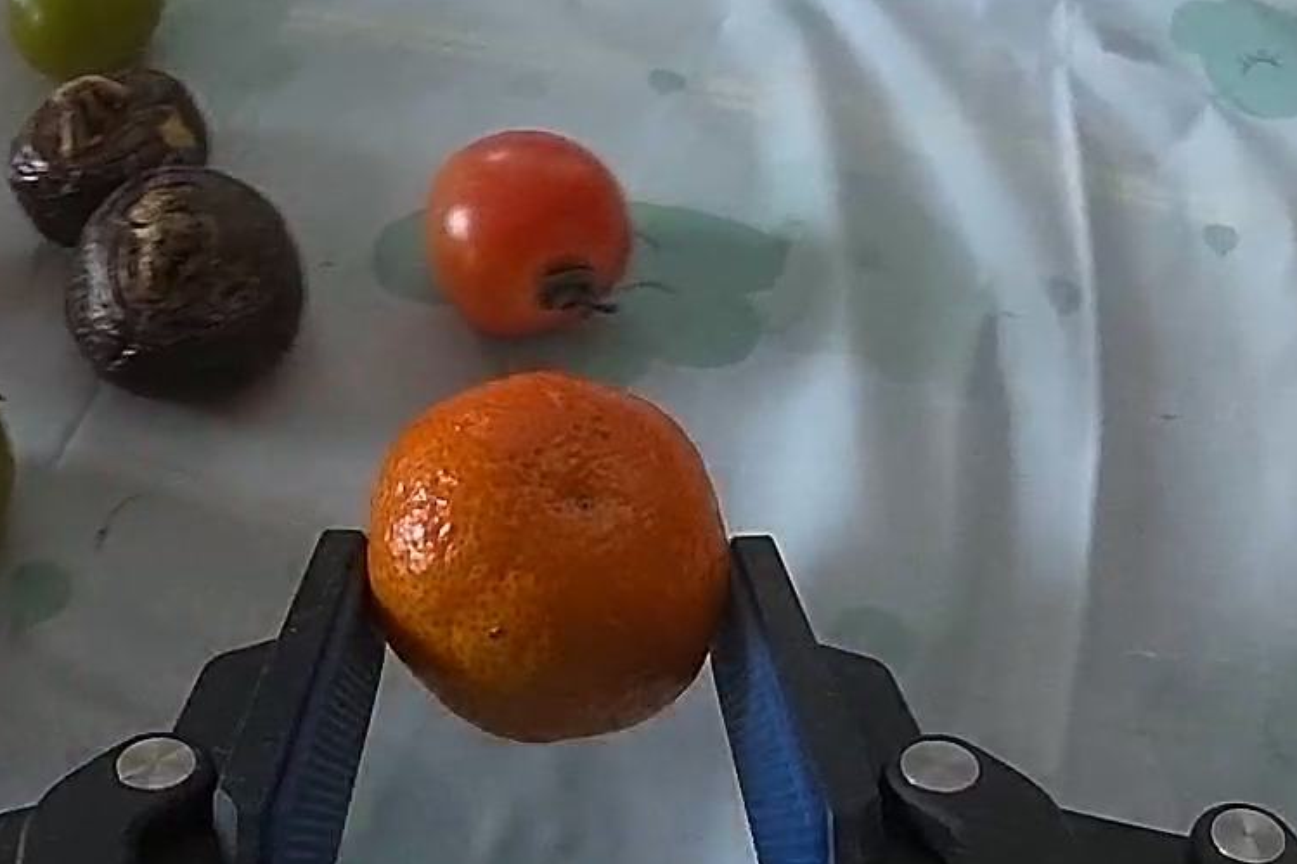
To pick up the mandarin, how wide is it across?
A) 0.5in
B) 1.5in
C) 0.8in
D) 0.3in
B
